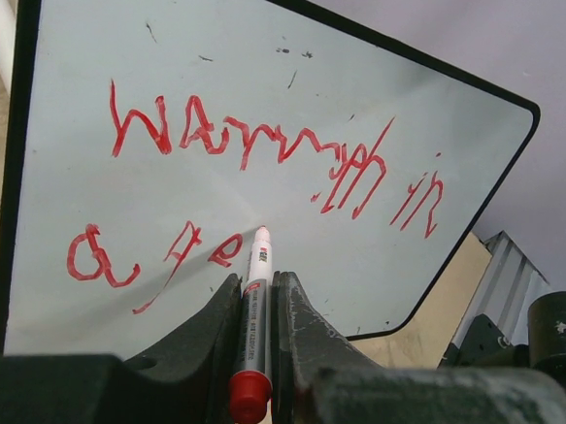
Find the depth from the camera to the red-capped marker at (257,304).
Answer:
Approx. 11.1 cm
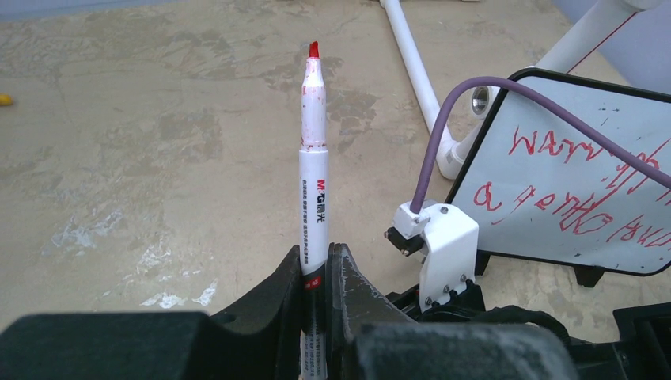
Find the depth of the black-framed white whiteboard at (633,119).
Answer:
Approx. 28.8 cm
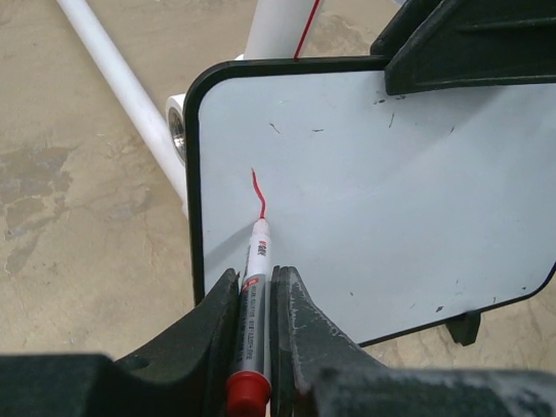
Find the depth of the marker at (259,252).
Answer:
Approx. 15.7 cm
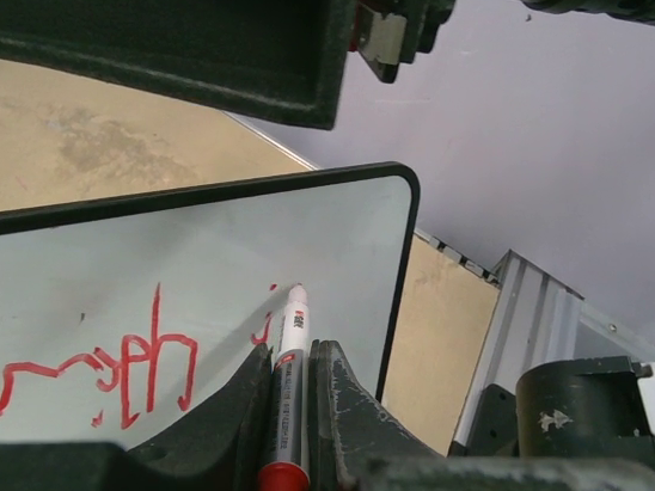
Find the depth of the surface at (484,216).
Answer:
Approx. 58.0 cm
